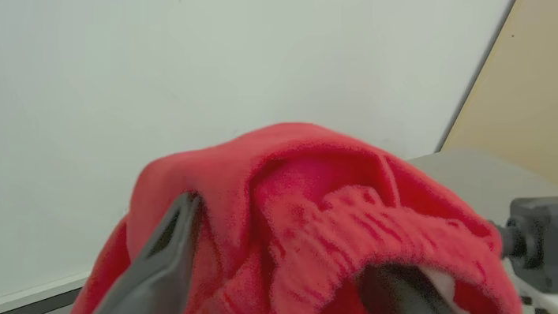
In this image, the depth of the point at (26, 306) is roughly 654 mm.
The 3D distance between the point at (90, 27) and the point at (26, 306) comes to 509 mm.
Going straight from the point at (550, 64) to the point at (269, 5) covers 1036 mm.
